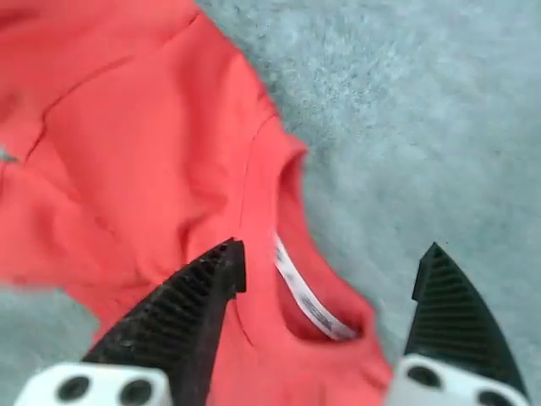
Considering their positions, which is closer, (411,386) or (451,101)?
(411,386)

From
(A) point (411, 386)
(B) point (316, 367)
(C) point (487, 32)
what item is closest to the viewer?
(A) point (411, 386)

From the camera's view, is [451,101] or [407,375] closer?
[407,375]

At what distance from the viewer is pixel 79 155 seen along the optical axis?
7.77 inches

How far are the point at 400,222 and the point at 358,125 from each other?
0.055 metres

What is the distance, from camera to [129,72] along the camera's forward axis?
18.4cm

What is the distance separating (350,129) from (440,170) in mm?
49

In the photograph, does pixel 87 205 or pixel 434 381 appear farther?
pixel 87 205

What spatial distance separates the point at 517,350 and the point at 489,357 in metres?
0.180

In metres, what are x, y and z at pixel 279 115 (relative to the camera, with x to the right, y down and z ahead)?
(0.007, -0.040, 0.185)

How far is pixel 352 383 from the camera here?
0.219 m

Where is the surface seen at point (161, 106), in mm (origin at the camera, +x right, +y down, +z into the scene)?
(-50, -44, 184)

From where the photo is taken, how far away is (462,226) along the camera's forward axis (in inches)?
7.72

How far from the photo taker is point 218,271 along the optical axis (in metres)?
0.115

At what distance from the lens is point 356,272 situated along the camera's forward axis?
20.4 cm

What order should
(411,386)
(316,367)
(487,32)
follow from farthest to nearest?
(316,367) > (487,32) > (411,386)

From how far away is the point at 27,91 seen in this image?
0.623 ft

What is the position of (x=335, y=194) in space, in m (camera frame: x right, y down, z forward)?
(0.035, -0.002, 0.193)

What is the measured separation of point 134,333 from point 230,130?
11.9cm

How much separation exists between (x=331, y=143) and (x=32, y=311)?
19.8 centimetres

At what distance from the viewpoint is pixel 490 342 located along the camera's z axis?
0.082m

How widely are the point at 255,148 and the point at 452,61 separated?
0.321ft

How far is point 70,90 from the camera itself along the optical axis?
18.9 cm
